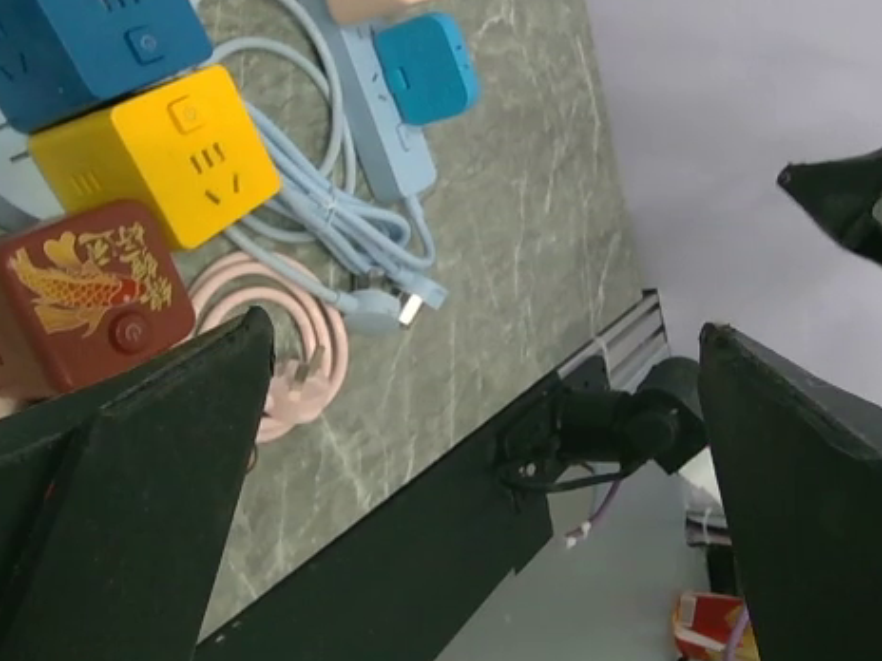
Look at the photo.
**If the centre marker had to be moved to sit on the red cube near (65, 302), should the marker go left or right?**
Left.

**If the photo were flipped horizontally, which side would the yellow cube near (179, 147) be on, left or right?**
Right.

**If a cord tied at the lens exactly reached the light blue power strip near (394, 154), would it be too short for the red cube near (65, 302)?**
No.

**Relative to the yellow cube near (179, 147), does the light blue power strip belong to the foreground or the background of the shot?**
The background.

**Looking through the camera, which side of the red cube near (65, 302) does the light blue power strip sit on, right or left?**
Right.

**If I drag the yellow cube near (179, 147) straight away from the light blue power strip, which way does it move in the image, left or right?**
Left.

